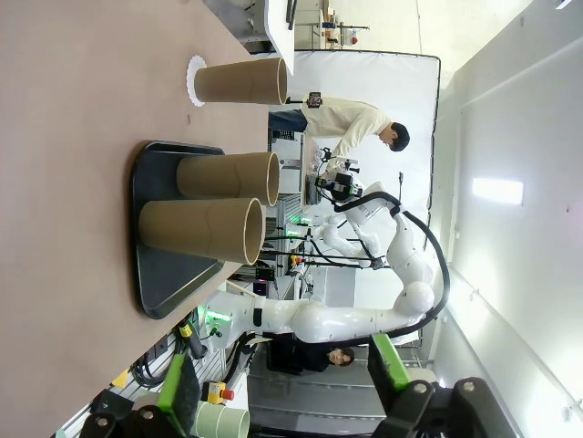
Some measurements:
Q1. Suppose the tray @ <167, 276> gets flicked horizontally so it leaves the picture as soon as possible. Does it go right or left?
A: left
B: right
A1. A

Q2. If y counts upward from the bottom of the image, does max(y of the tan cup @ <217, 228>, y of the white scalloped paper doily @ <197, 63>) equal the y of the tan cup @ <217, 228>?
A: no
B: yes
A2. A

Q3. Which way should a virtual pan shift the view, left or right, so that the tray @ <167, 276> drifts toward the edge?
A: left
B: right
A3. B

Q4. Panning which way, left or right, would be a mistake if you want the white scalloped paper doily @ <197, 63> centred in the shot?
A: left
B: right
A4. B

